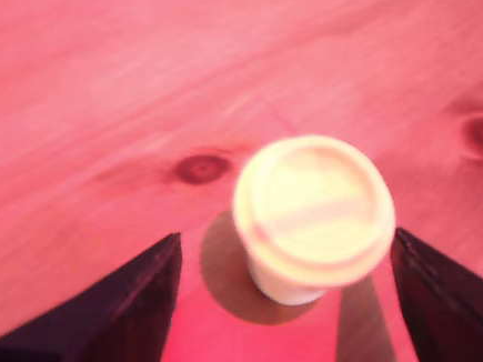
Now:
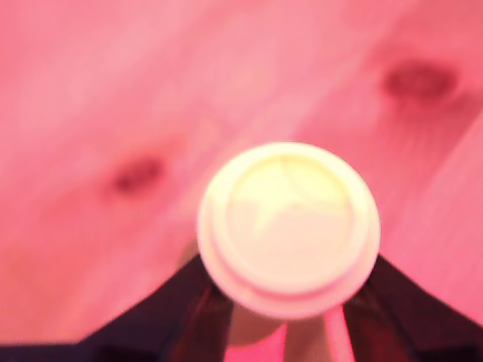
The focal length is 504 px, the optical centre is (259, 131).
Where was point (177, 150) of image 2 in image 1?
[245, 154]
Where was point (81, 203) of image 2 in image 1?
[140, 185]
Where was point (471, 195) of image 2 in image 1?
out of view
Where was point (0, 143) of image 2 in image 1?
[72, 112]
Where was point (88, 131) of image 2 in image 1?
[160, 118]
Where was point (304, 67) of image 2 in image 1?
[386, 101]
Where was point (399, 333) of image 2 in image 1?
on the gripper
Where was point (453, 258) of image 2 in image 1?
out of view
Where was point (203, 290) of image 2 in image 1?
on the gripper
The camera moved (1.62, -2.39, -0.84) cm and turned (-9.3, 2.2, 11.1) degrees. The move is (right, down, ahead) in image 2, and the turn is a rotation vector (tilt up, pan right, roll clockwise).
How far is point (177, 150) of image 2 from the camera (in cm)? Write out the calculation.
In image 1: (245, 154)
Lens distortion: small
Without the rotation = (245, 154) rotated by (9.3, -2.2, -11.1) degrees = (222, 77)
Shift in y = 77 - 150 = -73 px
Pixels from centre = 77 - 131 = -54 px
Depth = (focal length * move down - pixels from centre * move ahead) / shift = (504 * (-2.39) - (-54) * (-0.84)) / (-73) = (-1204.56 - 45.36) / (-73) = -1249.92 / (-73) = 17.1 cm
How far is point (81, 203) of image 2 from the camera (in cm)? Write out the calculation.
In image 1: (140, 185)
Lens distortion: small
Without the rotation = (140, 185) rotated by (9.3, -2.2, -11.1) degrees = (125, 127)
Shift in y = 127 - 203 = -76 px
Pixels from centre = 127 - 131 = -4 px
Depth = (focal length * move down - pixels from centre * move ahead) / shift = (504 * (-2.39) - (-4) * (-0.84)) / (-76) = (-1204.56 - 3.36) / (-76) = -1207.92 / (-76) = 15.9 cm
